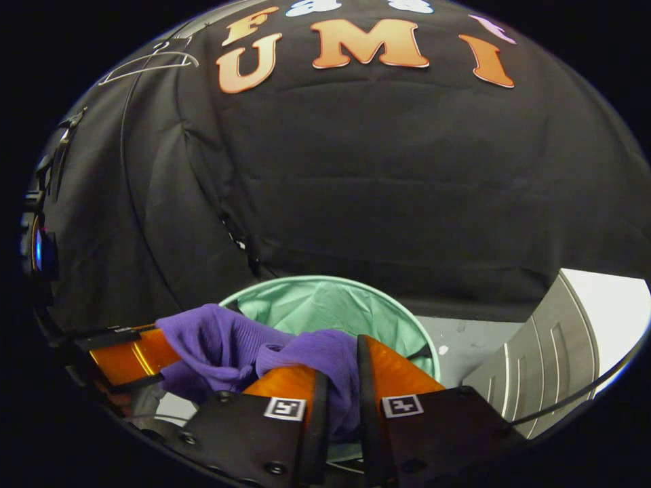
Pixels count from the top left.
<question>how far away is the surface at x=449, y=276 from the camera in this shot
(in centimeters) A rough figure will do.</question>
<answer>75 cm.</answer>
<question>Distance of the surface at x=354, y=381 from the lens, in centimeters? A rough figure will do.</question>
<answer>9 cm.</answer>
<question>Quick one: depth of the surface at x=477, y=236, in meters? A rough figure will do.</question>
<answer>0.64 m.</answer>
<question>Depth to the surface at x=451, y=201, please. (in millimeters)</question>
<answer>619 mm.</answer>
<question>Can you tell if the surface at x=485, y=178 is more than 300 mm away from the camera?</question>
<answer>Yes.</answer>
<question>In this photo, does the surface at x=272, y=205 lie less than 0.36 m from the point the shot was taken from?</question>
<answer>No.</answer>
